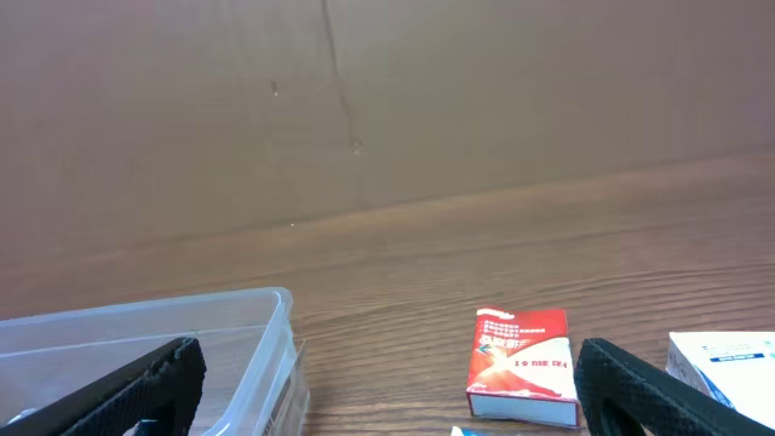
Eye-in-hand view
Tapping the red box near (521,366) on its right edge sends it which way, away from the centre or toward the centre of the image? Toward the centre
With sorted(objs, key=lambda o: o.x), would the red box near (521,366) appear after or before a detection at the image's centre column? After
Is it true that the part of the white box near (724,361) is anywhere but the right half of the image? No
